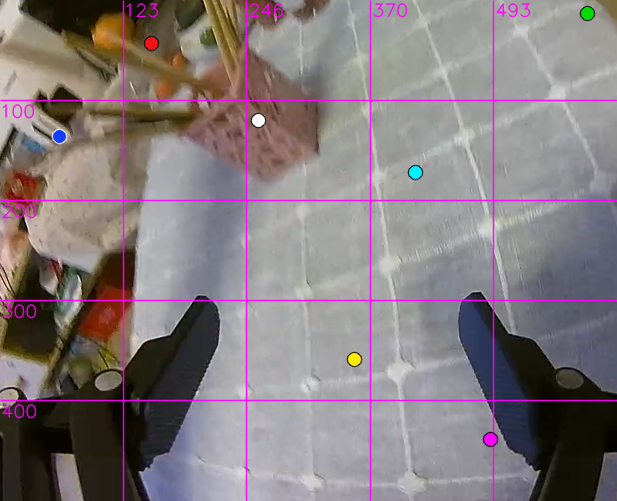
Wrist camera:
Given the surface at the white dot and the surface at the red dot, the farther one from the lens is the surface at the red dot.
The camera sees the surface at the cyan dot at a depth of 10 inches.
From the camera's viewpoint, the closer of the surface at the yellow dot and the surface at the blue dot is the surface at the yellow dot.
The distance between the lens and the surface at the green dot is 7 inches.
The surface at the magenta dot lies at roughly 7 inches from the camera.
